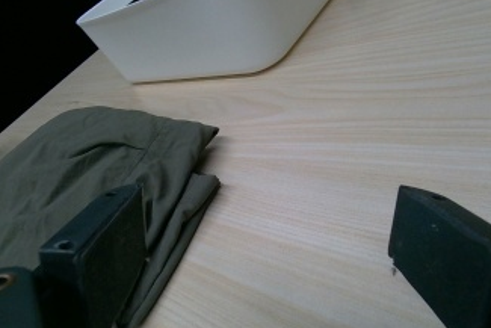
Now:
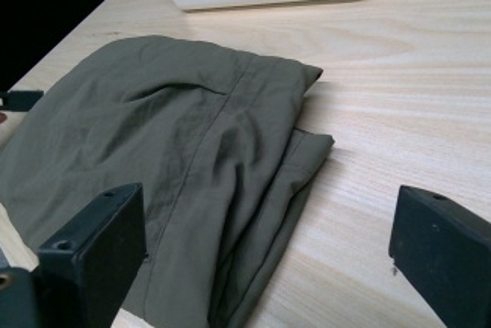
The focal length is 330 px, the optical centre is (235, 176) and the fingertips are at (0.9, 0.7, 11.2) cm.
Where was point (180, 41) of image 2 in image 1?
[117, 110]
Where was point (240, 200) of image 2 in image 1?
[149, 226]
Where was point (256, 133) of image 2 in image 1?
[163, 177]
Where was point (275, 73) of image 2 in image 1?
[181, 132]
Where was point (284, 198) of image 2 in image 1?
[178, 222]
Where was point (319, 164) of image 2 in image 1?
[206, 196]
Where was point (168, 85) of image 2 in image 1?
[101, 144]
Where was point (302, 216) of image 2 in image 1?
[195, 236]
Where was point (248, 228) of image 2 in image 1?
[155, 246]
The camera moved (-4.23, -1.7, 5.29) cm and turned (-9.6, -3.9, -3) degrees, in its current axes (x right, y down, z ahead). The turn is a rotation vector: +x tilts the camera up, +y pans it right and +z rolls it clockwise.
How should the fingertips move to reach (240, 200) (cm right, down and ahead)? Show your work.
Match in image 1: (149, 226)
Lens distortion: small
Corrected for the turn = (149, 226) rotated by (9.6, 3.9, 3) degrees = (172, 166)
Parallax in x = 172 - 240 = -68 px
Pixels from centre = 172 - 235 = -63 px
Depth = (focal length * move right - pixels from centre * move ahead) / parallax = (330 * (-4.23) - (-63) * 5.29) / (-68) = (-1395.9 - (-333.27)) / (-68) = -1062.63 / (-68) = 15.6 cm
Right of the camera = (x - centre x) * depth / focal length = (240 - 235) * 15.6 / 330 = 0.2 cm
Down from the camera = (y - centre y) * depth / focal length = (200 - 176) * 15.6 / 330 = 1.1 cm
From the fingertips = (right, down, depth) - fingertips = (0.2, 1.1, 15.6) - (0.9, 0.7, 11.2) = (-0.7, 0.4, 4.4) cm
Would closing now pinch that exact spot? no
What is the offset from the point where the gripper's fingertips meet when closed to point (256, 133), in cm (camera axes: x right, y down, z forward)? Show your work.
Match in image 1: (163, 177)
Lens distortion: small
Corrected for the turn = (163, 177) rotated by (9.6, 3.9, 3) degrees = (187, 118)
Parallax in x = 187 - 256 = -69 px
Pixels from centre = 187 - 235 = -48 px
Depth = (focal length * move right - pixels from centre * move ahead) / parallax = (330 * (-4.23) - (-48) * 5.29) / (-69) = (-1395.9 - (-253.92)) / (-69) = -1141.98 / (-69) = 16.6 cm
Right of the camera = (x - centre x) * depth / focal length = (256 - 235) * 16.6 / 330 = 1.1 cm
Down from the camera = (y - centre y) * depth / focal length = (133 - 176) * 16.6 / 330 = -2.2 cm
From the fingertips = (right, down, depth) - fingertips = (1.1, -2.2, 16.6) - (0.9, 0.7, 11.2) = (0.2, -2.9, 5.4) cm
Would closing now pinch that exact spot? no
